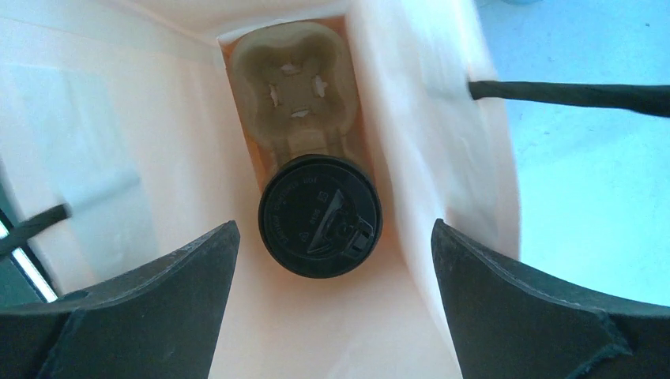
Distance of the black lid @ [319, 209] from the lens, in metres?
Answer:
0.241
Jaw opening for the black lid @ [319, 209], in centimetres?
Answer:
8.6
